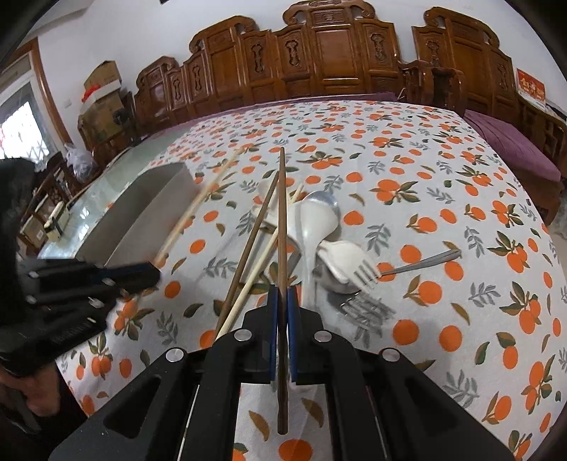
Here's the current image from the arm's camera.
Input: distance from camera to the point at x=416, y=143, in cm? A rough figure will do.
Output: 29cm
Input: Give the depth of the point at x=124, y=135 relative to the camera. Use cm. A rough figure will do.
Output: 140cm
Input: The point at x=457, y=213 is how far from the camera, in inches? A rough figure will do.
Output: 7in
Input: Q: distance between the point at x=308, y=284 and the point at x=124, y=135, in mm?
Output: 2113mm
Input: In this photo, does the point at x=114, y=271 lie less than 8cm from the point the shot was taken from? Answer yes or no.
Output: No
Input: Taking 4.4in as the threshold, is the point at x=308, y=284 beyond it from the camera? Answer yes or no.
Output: Yes
